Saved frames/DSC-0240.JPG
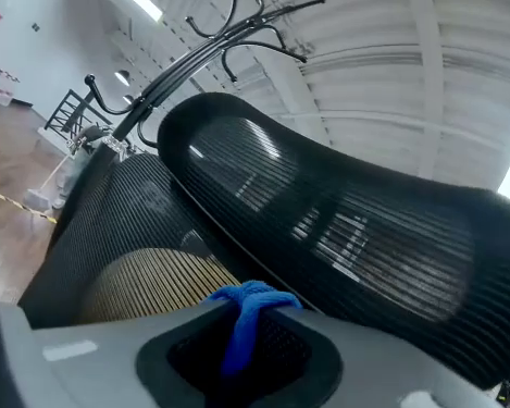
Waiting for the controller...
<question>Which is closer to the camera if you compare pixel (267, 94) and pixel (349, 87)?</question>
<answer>pixel (349, 87)</answer>
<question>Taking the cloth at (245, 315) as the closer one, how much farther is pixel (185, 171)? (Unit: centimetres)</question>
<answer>around 9.1 centimeters</answer>
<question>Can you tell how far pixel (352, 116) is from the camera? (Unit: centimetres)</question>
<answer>around 190.2 centimeters</answer>
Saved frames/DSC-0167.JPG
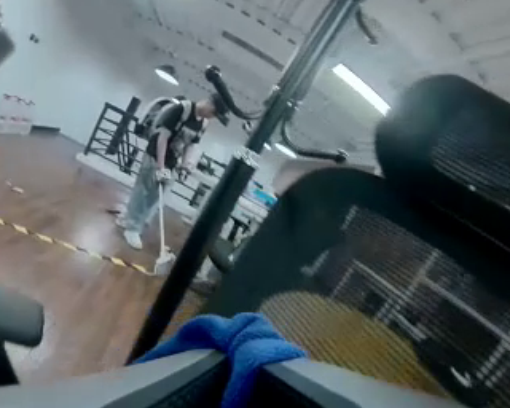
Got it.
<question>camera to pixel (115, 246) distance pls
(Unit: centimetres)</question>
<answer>around 170.7 centimeters</answer>
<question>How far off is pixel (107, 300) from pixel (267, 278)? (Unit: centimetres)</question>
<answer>around 131.5 centimeters</answer>
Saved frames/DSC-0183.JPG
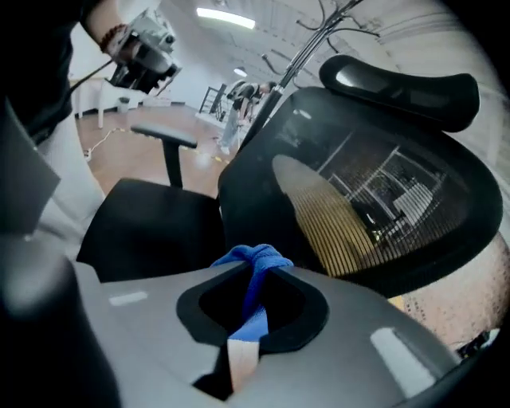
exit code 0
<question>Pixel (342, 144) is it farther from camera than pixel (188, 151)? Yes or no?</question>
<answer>no</answer>
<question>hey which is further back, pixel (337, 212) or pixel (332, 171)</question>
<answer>pixel (332, 171)</answer>
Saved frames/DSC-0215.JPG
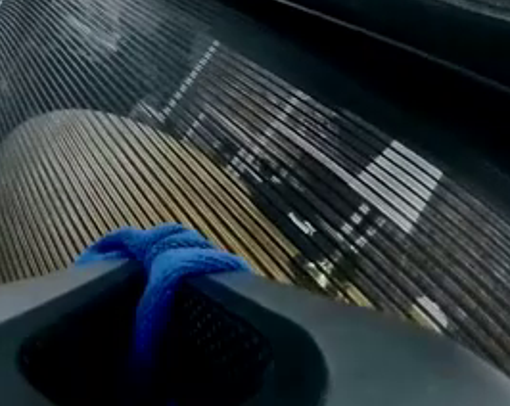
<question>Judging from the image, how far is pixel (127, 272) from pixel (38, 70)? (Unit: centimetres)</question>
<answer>around 17.5 centimeters</answer>
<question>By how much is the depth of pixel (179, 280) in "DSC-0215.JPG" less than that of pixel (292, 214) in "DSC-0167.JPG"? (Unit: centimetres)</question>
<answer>18.6 centimeters</answer>
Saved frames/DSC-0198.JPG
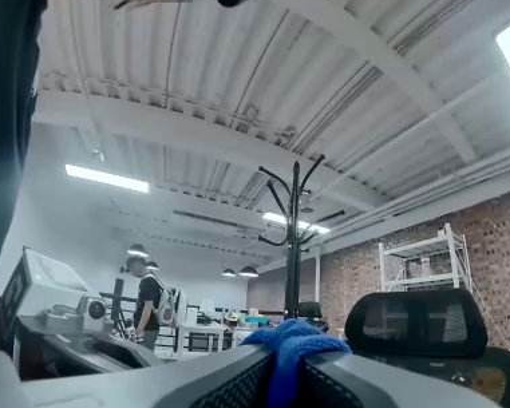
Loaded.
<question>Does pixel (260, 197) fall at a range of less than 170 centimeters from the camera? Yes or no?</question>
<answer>no</answer>
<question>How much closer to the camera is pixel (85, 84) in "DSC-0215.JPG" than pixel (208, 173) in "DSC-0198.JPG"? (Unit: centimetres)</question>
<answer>309.2 centimeters</answer>
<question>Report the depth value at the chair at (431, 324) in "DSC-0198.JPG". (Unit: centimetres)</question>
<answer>around 31.3 centimeters</answer>
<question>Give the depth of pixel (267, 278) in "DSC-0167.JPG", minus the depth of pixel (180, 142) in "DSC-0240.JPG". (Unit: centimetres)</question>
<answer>7.2 centimeters</answer>
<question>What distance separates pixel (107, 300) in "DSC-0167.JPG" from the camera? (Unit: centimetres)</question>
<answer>around 115.1 centimeters</answer>
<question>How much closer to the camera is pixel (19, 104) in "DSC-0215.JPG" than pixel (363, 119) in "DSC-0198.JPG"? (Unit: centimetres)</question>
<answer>183.2 centimeters</answer>
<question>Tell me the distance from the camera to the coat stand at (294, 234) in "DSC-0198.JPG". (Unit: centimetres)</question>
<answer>around 74.0 centimeters</answer>
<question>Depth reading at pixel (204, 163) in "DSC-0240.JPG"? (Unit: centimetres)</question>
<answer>around 17.2 centimeters</answer>
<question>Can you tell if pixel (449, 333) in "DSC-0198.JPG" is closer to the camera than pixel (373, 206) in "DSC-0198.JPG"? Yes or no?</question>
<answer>yes</answer>
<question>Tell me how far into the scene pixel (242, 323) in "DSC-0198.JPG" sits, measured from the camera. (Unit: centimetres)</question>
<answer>around 276.1 centimeters</answer>
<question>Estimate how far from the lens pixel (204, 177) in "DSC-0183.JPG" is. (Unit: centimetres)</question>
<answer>around 134.9 centimeters</answer>
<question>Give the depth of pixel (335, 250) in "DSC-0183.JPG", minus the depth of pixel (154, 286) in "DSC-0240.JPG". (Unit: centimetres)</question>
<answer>2.1 centimeters</answer>
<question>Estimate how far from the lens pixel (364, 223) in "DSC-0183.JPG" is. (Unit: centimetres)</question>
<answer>around 12.9 centimeters</answer>
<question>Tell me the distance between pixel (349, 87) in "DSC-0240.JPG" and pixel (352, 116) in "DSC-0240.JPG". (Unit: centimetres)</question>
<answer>around 39.7 centimeters</answer>
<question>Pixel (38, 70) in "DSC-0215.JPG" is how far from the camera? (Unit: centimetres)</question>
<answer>around 15.5 centimeters</answer>
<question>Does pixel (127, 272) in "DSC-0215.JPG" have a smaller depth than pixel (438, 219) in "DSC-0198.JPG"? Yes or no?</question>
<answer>yes</answer>
